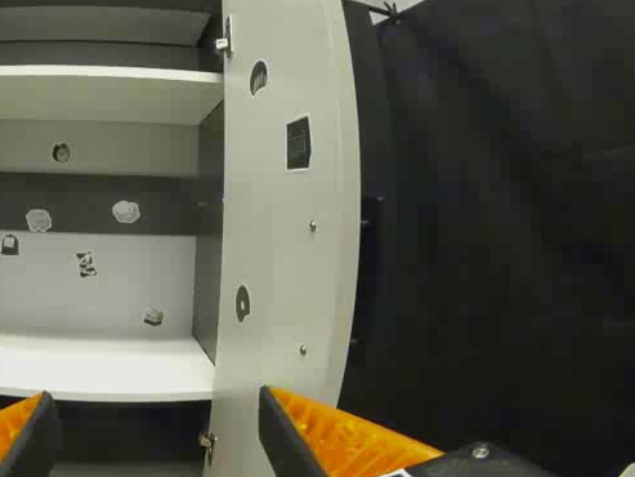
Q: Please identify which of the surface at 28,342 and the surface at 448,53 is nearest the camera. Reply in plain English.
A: The surface at 28,342 is closer to the camera.
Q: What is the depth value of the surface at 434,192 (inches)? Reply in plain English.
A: About 44.1 inches.
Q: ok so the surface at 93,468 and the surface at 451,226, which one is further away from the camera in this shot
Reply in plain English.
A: The surface at 451,226 lies farther out.
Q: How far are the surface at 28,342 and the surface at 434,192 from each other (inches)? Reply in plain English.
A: Straight line: 40.6 inches.
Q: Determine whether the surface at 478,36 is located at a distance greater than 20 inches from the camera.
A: yep
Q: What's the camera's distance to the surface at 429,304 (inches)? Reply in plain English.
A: Roughly 44.1 inches from the viewpoint.
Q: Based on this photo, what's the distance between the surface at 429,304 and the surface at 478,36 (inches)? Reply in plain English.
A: Straight line: 32.8 inches.
